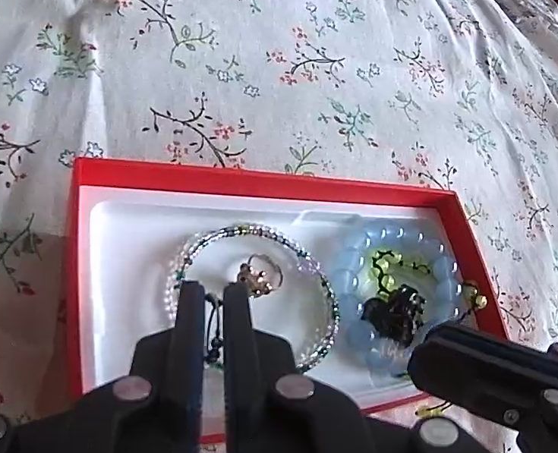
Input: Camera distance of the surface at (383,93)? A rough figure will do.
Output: 0.32 meters
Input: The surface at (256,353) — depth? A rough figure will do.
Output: 0.09 meters
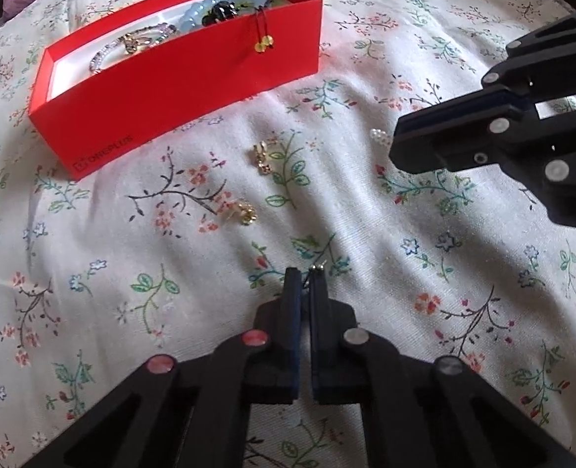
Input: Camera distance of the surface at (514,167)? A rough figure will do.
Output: 0.07 meters
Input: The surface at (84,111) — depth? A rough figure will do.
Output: 0.12 meters
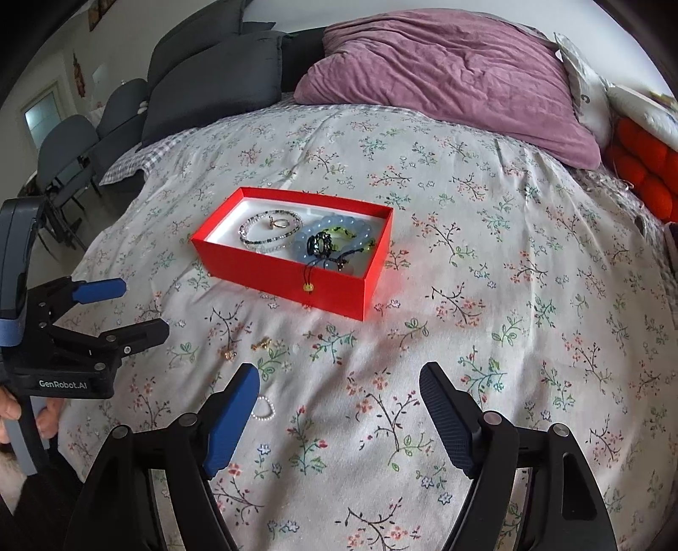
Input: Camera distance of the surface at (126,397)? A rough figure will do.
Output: 0.18 meters
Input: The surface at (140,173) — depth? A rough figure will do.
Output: 0.60 meters
